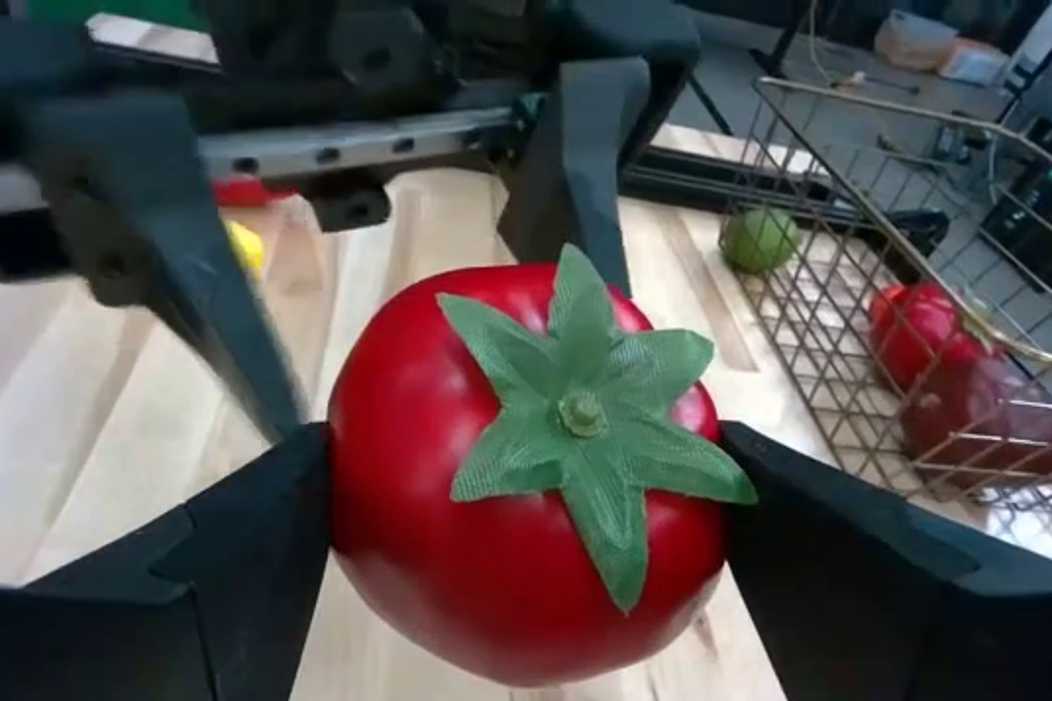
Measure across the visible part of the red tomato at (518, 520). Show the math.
Actual size ≈ 6.1 cm
Edge pixels: (377, 316), (620, 666)
Size in pixels = √((620 - 377)² + (666 - 316)²) = 426 px
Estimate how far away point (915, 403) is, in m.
0.36
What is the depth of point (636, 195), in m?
0.54
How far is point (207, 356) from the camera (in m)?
0.12
